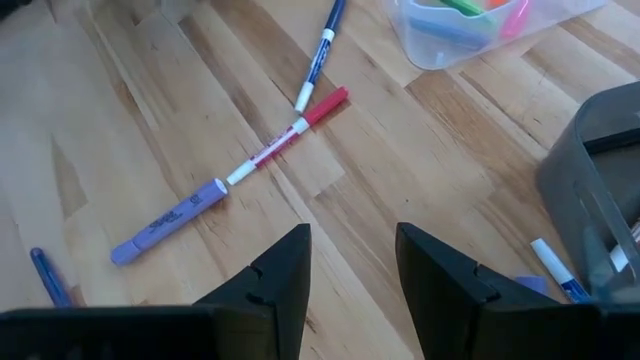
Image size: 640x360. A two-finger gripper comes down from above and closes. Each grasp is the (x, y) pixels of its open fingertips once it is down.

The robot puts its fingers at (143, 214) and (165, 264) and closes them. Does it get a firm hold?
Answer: Yes

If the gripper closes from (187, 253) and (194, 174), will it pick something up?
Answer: Yes

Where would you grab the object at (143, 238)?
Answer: [[166, 208], [181, 241]]

